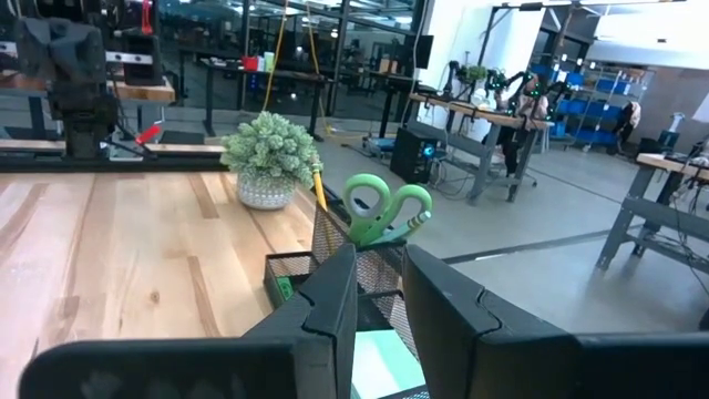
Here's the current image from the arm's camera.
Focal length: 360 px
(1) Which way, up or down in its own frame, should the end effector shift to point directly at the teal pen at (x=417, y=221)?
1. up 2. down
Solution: 2. down
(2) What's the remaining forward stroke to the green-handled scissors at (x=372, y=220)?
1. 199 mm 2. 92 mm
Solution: 1. 199 mm
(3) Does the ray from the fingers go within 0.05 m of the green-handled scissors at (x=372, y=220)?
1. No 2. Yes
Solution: 1. No
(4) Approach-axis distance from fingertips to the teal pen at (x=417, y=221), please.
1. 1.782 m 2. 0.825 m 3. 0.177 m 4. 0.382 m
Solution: 3. 0.177 m
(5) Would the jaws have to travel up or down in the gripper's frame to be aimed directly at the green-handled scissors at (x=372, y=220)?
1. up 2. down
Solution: 2. down
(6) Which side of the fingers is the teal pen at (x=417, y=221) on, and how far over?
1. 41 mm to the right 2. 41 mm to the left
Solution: 1. 41 mm to the right
